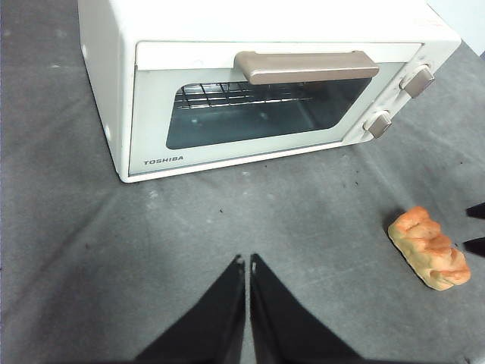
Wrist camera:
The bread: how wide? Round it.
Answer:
5 centimeters.
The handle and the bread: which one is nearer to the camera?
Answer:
The handle.
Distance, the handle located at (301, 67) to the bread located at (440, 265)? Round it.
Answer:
29 centimeters.
